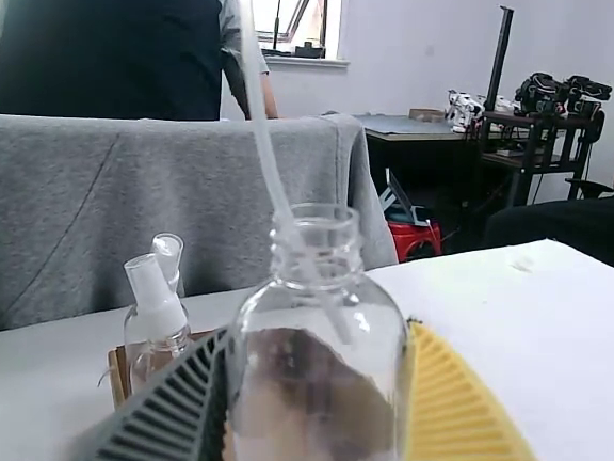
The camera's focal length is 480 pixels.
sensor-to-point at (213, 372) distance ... 10.2 centimeters.
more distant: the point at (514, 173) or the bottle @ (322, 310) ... The point at (514, 173).
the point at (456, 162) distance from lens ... 208.3 centimeters.
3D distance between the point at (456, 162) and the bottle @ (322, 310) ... 210.6 centimeters.
